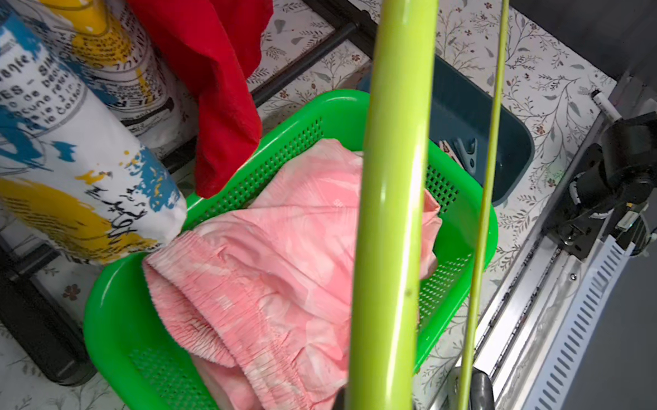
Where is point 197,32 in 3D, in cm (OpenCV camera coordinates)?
(-7.8, -9.9, 23.7)

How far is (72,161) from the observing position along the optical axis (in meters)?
0.209

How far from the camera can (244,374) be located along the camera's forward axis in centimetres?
37.2

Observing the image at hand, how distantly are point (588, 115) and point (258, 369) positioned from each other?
64.3 centimetres

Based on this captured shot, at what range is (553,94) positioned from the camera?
0.617 metres

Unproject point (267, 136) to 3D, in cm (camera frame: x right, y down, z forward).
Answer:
(-6.5, -7.2, 42.8)

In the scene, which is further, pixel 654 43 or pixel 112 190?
pixel 654 43

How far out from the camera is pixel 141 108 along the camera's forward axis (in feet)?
1.062

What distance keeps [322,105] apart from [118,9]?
0.236 metres

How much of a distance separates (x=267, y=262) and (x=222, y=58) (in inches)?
6.35

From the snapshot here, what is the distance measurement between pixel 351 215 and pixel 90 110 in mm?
255

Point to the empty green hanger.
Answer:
(392, 150)

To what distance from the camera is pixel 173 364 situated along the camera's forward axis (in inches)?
15.51

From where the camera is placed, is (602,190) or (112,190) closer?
(112,190)

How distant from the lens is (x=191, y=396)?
369 millimetres

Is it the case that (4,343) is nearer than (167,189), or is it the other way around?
(167,189)

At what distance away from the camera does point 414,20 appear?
0.060 meters

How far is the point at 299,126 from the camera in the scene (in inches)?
17.42
